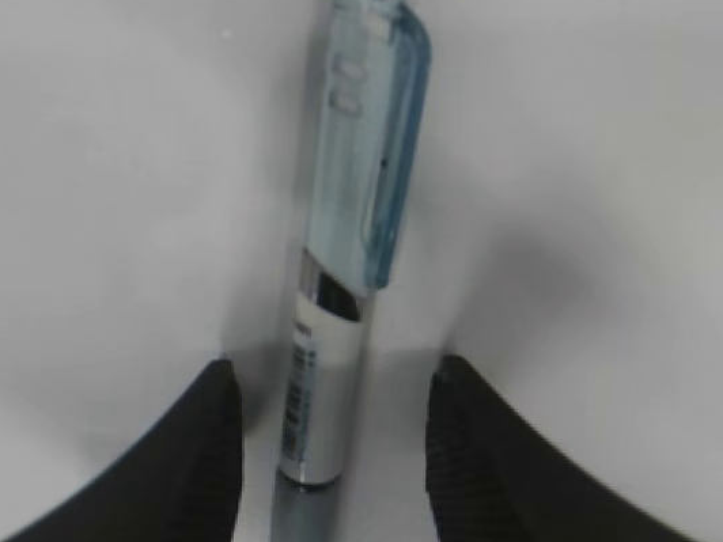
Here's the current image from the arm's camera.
est. distance the spot at pixel 295,12 to the pen at pixel 348,306: 5 centimeters
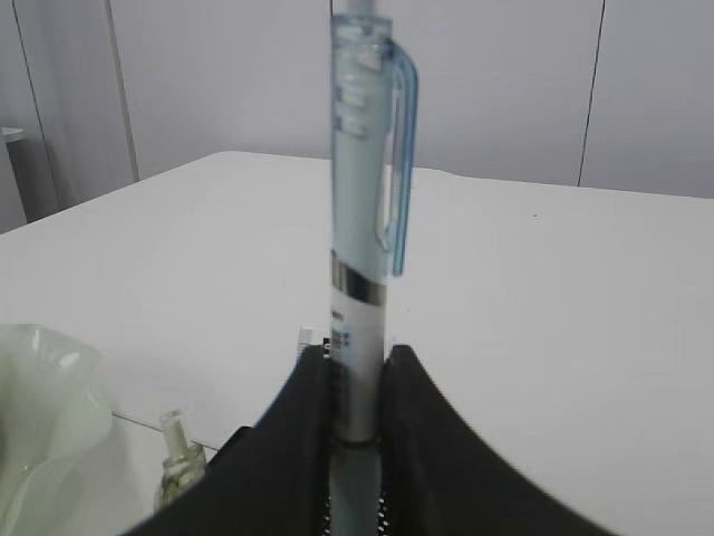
est. distance the spot at pixel 662,113 to the pale-blue pen at pixel 363,223: 84 centimeters
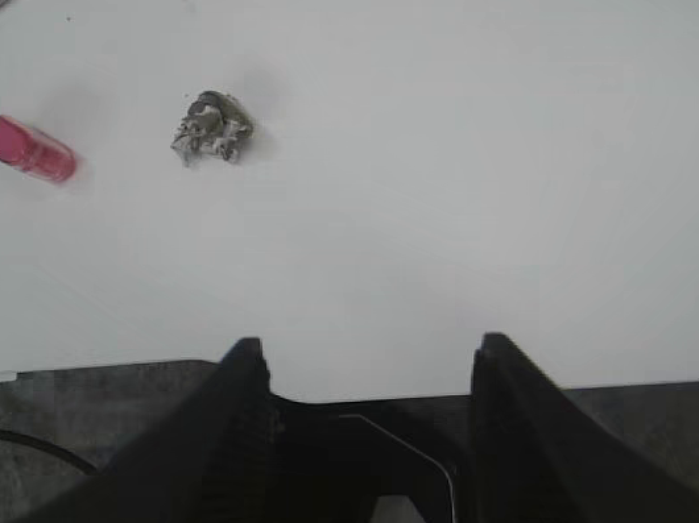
est. distance the pink sharpener at pixel 32,149 to the spot at pixel 671,156: 30 centimeters
